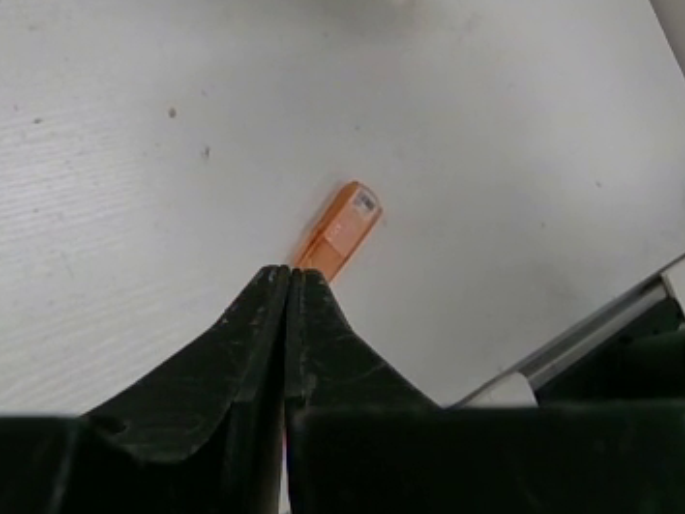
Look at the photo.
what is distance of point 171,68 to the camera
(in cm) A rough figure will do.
about 39 cm
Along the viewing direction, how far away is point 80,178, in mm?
about 349 mm
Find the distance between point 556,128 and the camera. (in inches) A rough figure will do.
about 23 in
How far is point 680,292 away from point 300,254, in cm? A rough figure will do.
about 37 cm
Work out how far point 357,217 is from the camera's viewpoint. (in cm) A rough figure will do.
about 43 cm
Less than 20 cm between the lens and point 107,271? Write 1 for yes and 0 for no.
0
